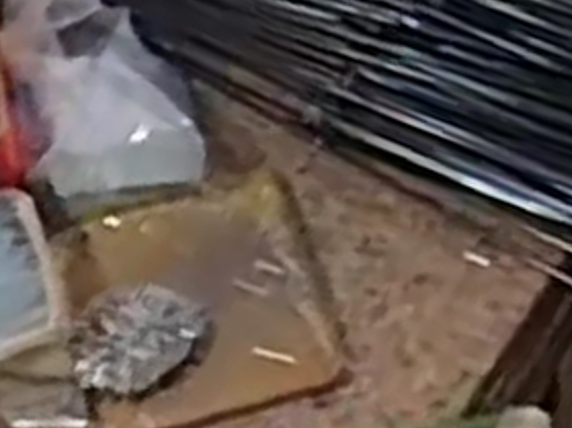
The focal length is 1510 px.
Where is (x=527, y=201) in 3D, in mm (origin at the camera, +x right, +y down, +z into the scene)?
(104, -5, 649)

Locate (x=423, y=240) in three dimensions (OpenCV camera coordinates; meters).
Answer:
(0.060, 0.012, 0.657)

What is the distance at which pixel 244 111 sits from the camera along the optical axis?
0.710 m

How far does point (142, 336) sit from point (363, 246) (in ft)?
0.343

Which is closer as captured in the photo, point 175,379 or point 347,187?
point 175,379

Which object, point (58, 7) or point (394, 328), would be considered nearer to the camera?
point (394, 328)

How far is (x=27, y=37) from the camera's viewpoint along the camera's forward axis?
2.318 ft

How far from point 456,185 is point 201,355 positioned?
0.141 metres

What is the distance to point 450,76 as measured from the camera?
0.665 metres

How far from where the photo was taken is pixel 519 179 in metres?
0.648

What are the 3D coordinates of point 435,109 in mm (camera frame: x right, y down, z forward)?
(66, -46, 662)

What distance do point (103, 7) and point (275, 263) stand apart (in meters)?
0.153

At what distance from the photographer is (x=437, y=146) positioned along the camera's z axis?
0.668 m

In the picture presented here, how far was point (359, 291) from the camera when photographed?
0.637 m

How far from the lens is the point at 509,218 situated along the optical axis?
656 millimetres

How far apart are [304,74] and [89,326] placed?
0.524 ft

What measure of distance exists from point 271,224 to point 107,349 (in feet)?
0.332

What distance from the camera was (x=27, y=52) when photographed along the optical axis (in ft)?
2.315

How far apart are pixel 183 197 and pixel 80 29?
0.096 meters

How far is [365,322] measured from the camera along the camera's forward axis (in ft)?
2.061
